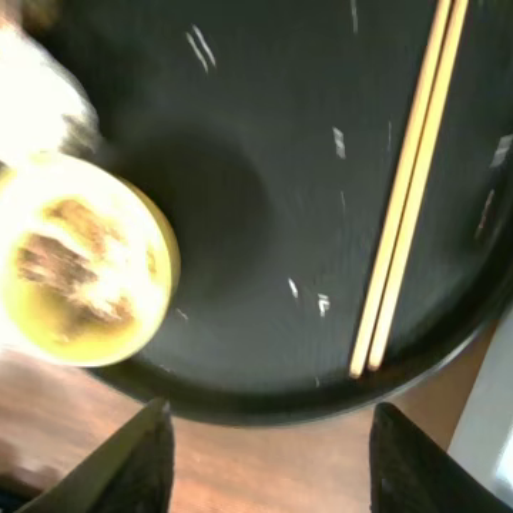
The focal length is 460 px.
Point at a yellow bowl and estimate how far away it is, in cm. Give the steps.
Pixel: (54, 177)
Endpoints: (7, 312), (143, 196)
Size in pixels = √((143 - 7)² + (312 - 196)²) = 179 px
Real size ≈ 11.7 cm
Depth = focal length · real size / size in pixels = 460 · 11.7 / 179 = 30.1 cm
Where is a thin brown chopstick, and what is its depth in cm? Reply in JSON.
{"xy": [436, 34], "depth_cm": 27.1}
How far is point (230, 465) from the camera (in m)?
0.339
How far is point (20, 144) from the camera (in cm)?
29.6
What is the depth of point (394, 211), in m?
0.289
